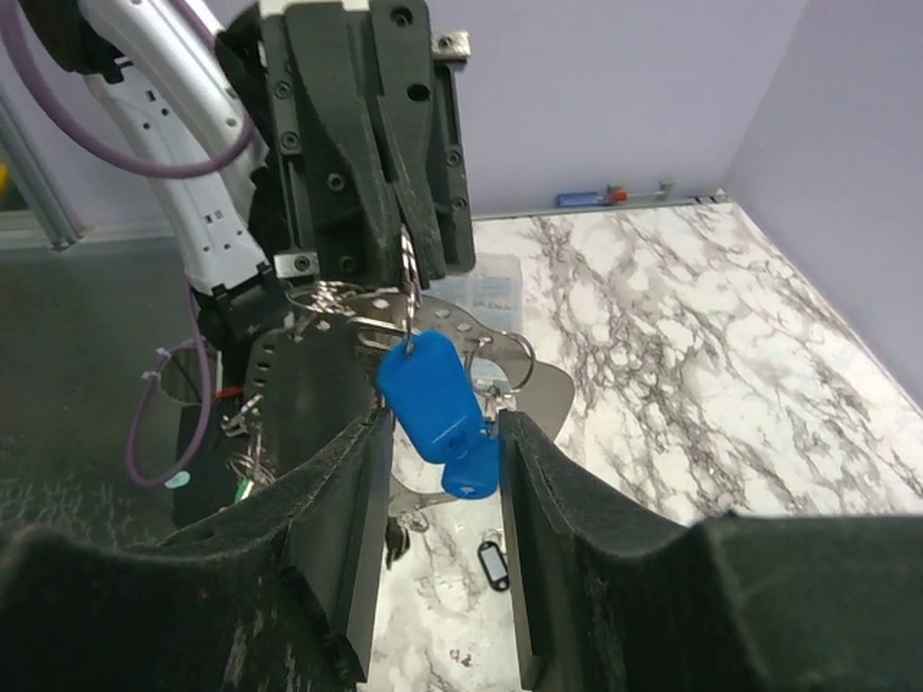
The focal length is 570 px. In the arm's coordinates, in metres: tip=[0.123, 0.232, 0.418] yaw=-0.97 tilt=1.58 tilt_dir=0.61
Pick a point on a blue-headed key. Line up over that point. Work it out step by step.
Blue-headed key: at (424, 385)
Spot straight below the gripper: (443, 424)
Offset right in the picture ≈ -0.005 m
Offset up in the picture ≈ -0.002 m
Picture right, in the arm's axes = (cos(yaw), sin(yaw)) = (cos(-0.97), sin(-0.97)) = (0.565, -0.825)
Picture up, in the arm's axes = (-sin(yaw), cos(yaw)) = (0.825, 0.565)
Move = offset right × picture right + offset up × picture up = -0.005 × (0.565, -0.825) + (-0.002) × (0.825, 0.565) = (-0.004, 0.003) m
Target = tip + move = (0.123, 0.232) + (-0.004, 0.003) = (0.119, 0.235) m
Distance to move = √((-0.004)² + 0.003²) = 0.005 m
Lined up before moving (within 0.02 m)? 0.005 < 0.02, so yes
